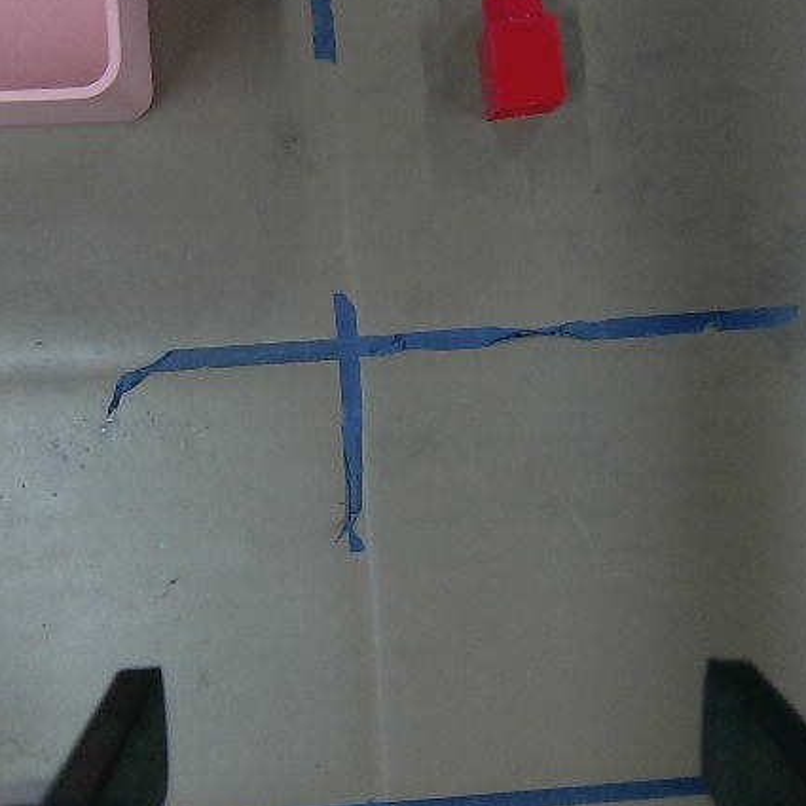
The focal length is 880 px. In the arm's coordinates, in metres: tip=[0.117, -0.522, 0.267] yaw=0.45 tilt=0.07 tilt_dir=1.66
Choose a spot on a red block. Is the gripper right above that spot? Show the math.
Red block: at (522, 42)
Going straight down, the gripper lands at: (376, 460)
Error right in the image ≈ 0.065 m
Error up in the image ≈ 0.186 m
Image right, in the arm's axes = (cos(yaw), sin(yaw)) = (cos(0.45), sin(0.45)) = (0.900, 0.435)
Image up, in the arm's axes = (-sin(yaw), cos(yaw)) = (-0.435, 0.900)
Move = error right × image right + error up × image up = 0.065 × (0.900, 0.435) + 0.186 × (-0.435, 0.900) = (-0.022, 0.196) m
New position = tip + move = (0.117, -0.522) + (-0.022, 0.196) = (0.095, -0.326) m
Distance to move = √((-0.022)² + 0.196²) = 0.197 m
Lined up (within 0.02 m)? 0.197 ≥ 0.02, so no
